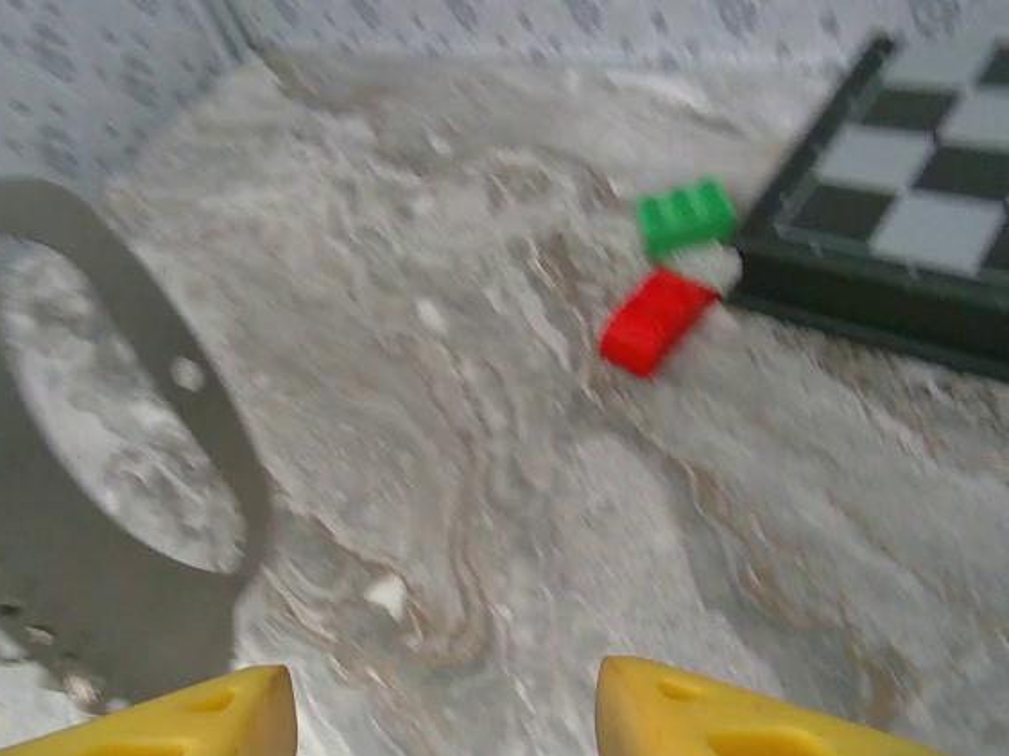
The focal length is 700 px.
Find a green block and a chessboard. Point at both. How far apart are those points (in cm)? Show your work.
Green block: at (687, 215), depth ≈ 38.0 cm
Chessboard: at (920, 196), depth ≈ 31.5 cm
Difference in the image plane ≈ 8.4 cm
Depth difference = 38.0 - 31.5 = 6.5 cm
Distance = sqrt(difference in the image plane^2 + depth difference^2) = sqrt(8.4^2 + 6.5^2) = 10.6 cm
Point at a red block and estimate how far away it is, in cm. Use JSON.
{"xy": [658, 323], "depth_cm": 34.7}
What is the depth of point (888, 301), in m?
0.305
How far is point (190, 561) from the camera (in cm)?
37.6
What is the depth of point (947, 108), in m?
0.340
